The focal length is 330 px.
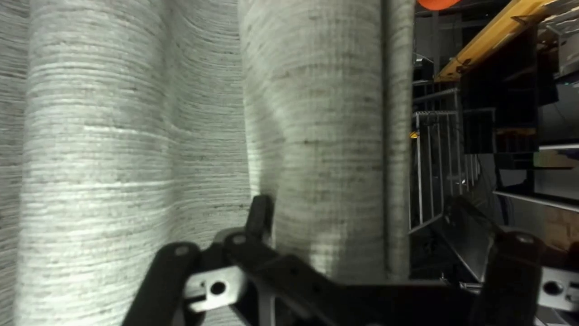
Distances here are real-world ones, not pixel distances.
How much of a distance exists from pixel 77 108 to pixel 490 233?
193 millimetres

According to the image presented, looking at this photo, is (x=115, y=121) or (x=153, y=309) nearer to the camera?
(x=153, y=309)

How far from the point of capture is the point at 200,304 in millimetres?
112

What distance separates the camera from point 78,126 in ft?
0.538

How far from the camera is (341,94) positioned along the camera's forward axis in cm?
12.5

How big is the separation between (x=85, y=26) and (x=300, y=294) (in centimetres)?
17.1

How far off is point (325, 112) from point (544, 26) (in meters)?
2.366

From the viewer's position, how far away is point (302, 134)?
13.0cm

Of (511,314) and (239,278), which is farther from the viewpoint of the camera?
(239,278)

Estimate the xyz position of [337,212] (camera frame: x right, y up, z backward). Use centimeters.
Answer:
(1.8, -1.8, -12.6)

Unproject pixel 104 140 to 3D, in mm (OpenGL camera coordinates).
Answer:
(-95, 12, -169)

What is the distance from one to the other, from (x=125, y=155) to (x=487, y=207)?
145.93 inches

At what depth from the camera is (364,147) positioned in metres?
0.127

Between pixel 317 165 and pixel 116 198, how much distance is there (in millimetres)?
110

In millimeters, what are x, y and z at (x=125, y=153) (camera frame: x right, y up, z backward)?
(-87, 5, -175)

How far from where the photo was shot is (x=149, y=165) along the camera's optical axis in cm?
18.8

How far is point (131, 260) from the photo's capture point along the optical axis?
173mm

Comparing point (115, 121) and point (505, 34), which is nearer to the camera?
point (115, 121)

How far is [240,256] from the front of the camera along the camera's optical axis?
10.6 centimetres

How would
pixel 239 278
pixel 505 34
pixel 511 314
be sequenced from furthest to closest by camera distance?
pixel 505 34
pixel 239 278
pixel 511 314

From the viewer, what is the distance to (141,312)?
3.24 inches

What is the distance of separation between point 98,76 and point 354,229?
0.483 feet

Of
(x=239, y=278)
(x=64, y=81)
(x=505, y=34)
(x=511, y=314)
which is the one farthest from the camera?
(x=505, y=34)
